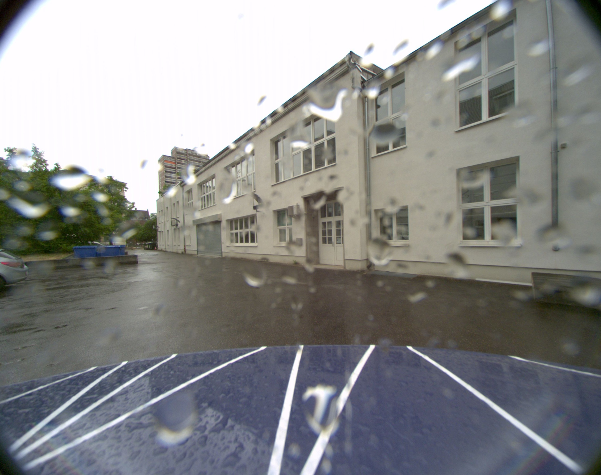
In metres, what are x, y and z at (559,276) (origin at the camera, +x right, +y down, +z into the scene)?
(6.31, 0.89, 5.16)

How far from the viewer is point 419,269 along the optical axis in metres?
7.44

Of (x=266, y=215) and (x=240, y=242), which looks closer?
(x=266, y=215)

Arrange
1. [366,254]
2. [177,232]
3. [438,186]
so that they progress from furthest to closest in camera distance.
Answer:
1. [177,232]
2. [366,254]
3. [438,186]

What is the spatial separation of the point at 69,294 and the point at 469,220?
1369 cm

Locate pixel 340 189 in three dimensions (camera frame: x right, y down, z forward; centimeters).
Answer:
(166, -214, 900)

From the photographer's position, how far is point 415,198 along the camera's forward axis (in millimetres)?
7391

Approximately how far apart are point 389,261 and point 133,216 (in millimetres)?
55134

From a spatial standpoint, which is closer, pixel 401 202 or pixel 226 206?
pixel 401 202

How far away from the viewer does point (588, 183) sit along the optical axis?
15.7ft

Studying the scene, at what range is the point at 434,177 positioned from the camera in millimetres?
6947

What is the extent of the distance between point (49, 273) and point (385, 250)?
652 inches

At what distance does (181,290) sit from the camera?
7.10m

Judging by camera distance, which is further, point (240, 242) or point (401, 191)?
point (240, 242)

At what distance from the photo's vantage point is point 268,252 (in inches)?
512

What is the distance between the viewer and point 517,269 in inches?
222

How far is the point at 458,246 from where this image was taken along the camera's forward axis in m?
6.56

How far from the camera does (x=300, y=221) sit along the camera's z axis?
10.8m

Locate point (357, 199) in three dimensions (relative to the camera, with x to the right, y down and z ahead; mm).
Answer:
(2230, -1591, 8390)

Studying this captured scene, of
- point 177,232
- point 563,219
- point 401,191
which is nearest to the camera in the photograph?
point 563,219

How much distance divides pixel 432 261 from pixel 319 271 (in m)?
4.39

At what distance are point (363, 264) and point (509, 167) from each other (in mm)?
5248

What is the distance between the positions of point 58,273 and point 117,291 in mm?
7149
